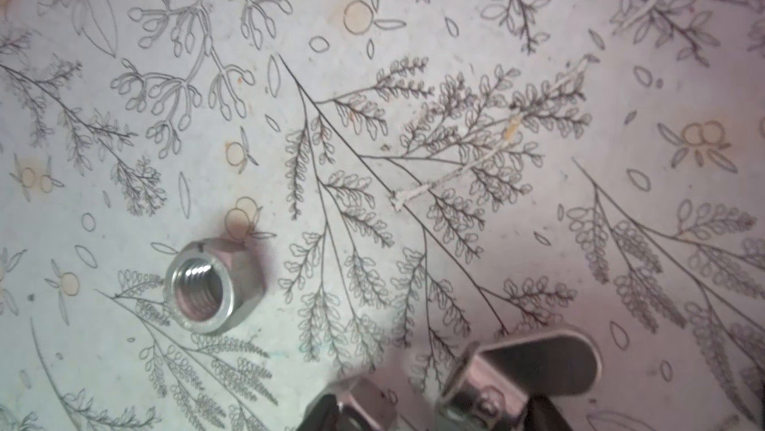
Q1. When shrinking the frame from the right edge only, which survives the crop longest, the silver wing nut at (488, 412) or the adjacent hex nut at (367, 414)?
A1. The adjacent hex nut

Q2. Which direction, left or right, must x grow across the image so that the silver wing nut at (488, 412) gets a larger x than the adjacent hex nut at (367, 414)?
A2. Right

